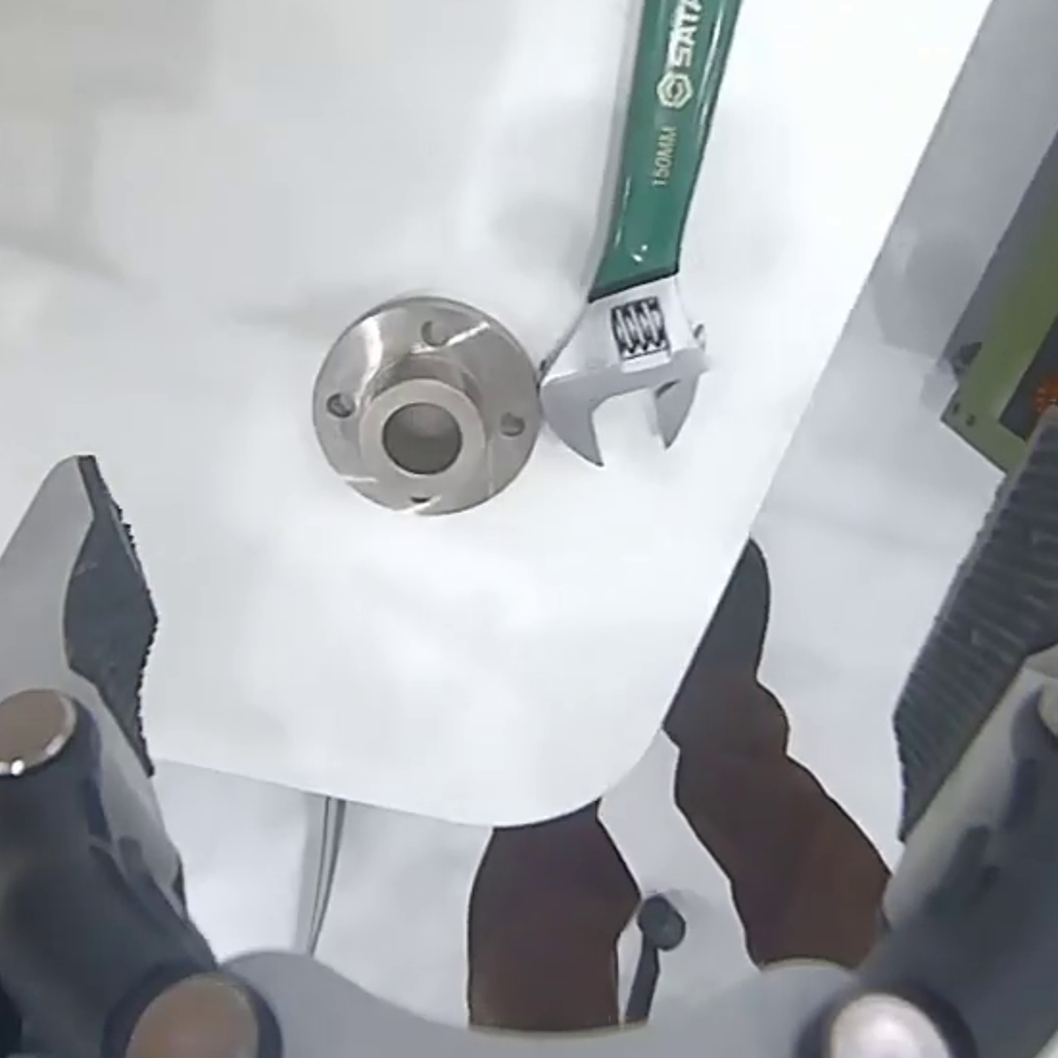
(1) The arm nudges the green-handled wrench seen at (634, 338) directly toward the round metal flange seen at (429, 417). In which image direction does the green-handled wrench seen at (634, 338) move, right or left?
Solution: Left
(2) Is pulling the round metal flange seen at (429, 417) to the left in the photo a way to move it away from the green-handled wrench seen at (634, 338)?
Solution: Yes
